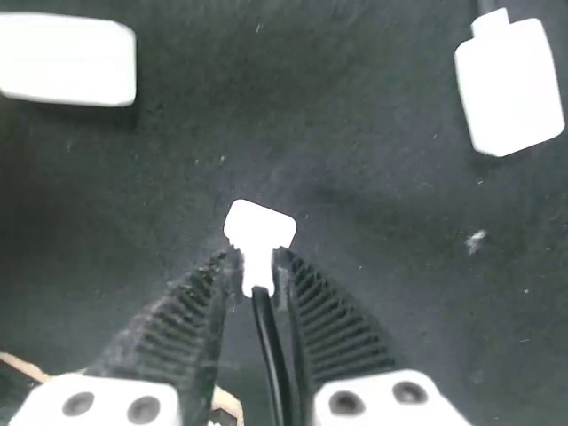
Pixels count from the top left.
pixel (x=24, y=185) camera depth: 0.187m
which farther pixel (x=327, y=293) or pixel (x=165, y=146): pixel (x=165, y=146)
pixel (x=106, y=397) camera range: 0.071m
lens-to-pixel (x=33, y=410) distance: 0.068m
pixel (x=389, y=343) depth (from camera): 0.089m
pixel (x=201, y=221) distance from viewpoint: 0.195m
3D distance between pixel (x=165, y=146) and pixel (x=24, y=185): 0.069m
